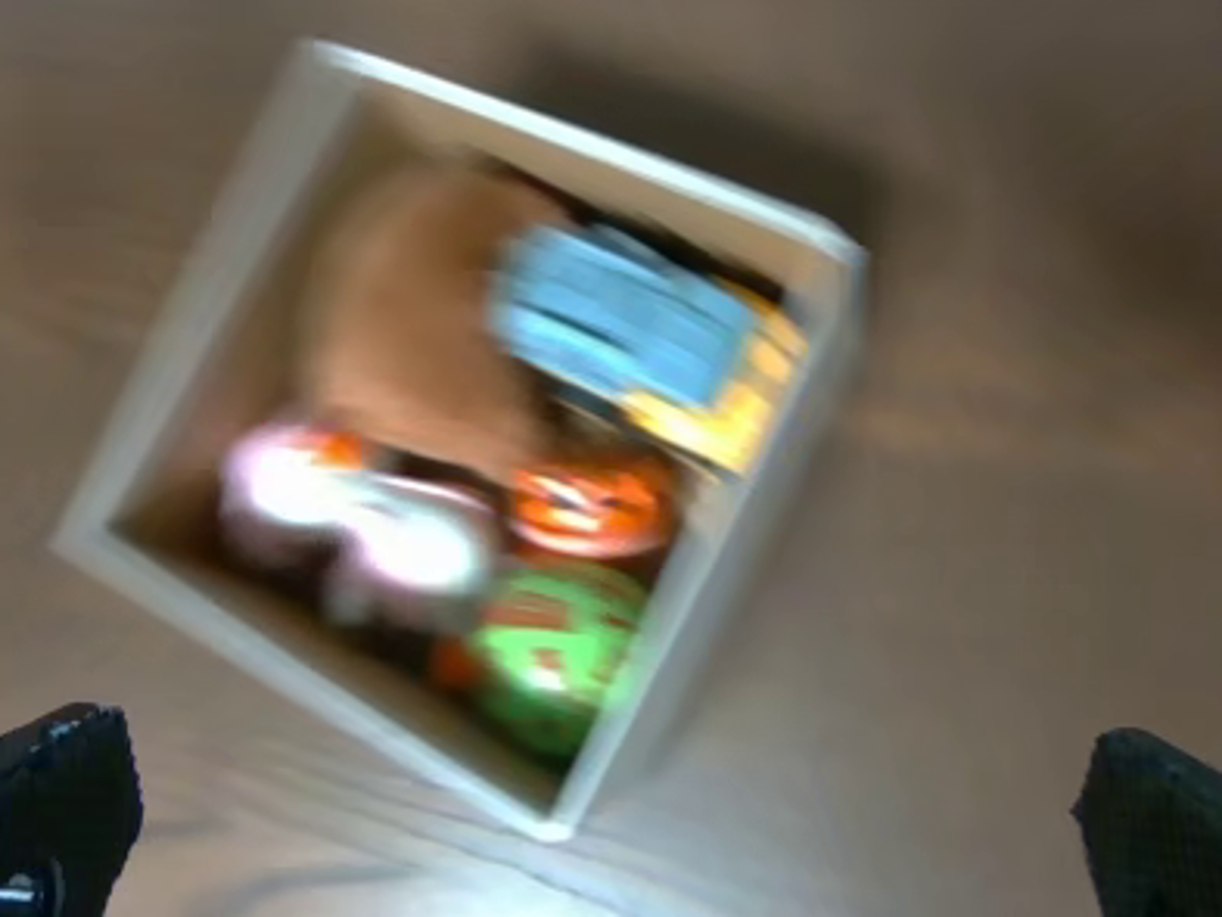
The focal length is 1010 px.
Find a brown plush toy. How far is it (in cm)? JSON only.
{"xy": [418, 383], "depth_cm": 33.8}
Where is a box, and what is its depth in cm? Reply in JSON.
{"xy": [365, 110], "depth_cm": 34.8}
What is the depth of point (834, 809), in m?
0.351
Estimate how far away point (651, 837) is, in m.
0.364
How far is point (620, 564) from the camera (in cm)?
34.4
